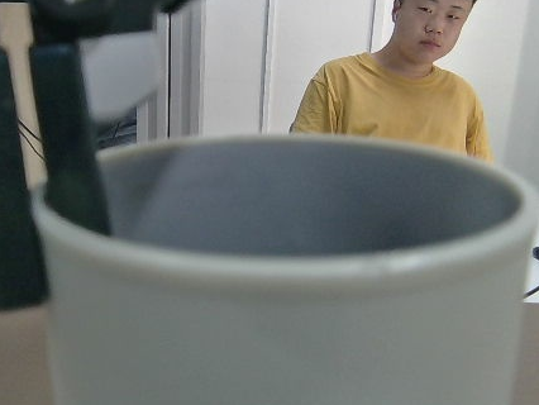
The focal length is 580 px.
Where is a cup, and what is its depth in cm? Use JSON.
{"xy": [294, 310], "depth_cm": 7.8}
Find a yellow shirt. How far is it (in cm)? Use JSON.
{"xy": [353, 98], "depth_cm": 156.7}
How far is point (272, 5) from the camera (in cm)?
236.0
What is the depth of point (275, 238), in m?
0.156
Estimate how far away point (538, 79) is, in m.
2.381
